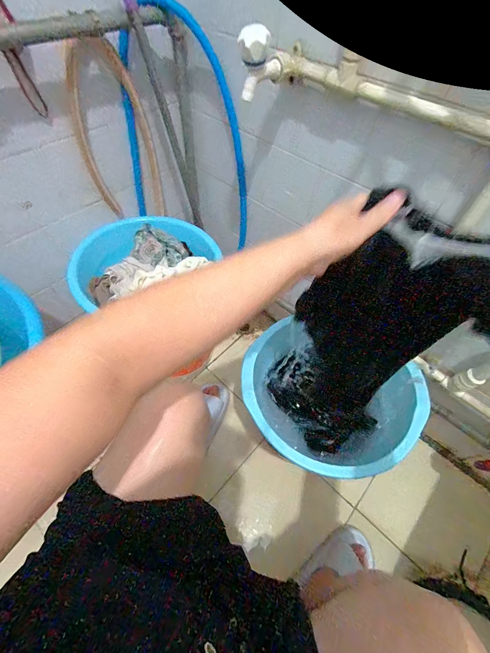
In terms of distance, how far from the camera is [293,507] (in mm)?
770

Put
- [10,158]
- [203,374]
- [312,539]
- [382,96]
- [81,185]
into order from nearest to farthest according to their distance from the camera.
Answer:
[382,96] < [10,158] < [81,185] < [312,539] < [203,374]

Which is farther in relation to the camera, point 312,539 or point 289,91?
point 312,539

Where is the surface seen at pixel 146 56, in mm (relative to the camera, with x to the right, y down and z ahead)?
(-201, -554, 578)

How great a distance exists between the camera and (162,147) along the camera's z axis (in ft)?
2.43

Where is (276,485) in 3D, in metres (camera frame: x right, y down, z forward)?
(0.091, 0.453, 0.803)

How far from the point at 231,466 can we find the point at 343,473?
1.401 ft

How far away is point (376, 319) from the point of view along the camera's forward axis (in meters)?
0.39

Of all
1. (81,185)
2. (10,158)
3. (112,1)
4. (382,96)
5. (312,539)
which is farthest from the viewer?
(312,539)

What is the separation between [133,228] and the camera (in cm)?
72.5

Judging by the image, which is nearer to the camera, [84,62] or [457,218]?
[457,218]

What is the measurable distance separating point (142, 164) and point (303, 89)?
44.4 cm

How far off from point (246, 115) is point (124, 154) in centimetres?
31.6

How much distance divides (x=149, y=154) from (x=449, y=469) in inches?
47.35

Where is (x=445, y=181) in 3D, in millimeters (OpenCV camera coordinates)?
(320, -232, 451)

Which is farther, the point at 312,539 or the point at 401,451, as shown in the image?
the point at 312,539

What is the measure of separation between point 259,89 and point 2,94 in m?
0.45

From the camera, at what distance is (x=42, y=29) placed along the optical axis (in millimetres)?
464

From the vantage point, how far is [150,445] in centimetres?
40.5

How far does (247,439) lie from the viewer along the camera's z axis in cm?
87.0

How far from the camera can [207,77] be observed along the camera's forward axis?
66.3cm

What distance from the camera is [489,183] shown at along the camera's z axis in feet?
1.32

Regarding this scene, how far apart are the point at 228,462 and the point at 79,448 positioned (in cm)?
70.4
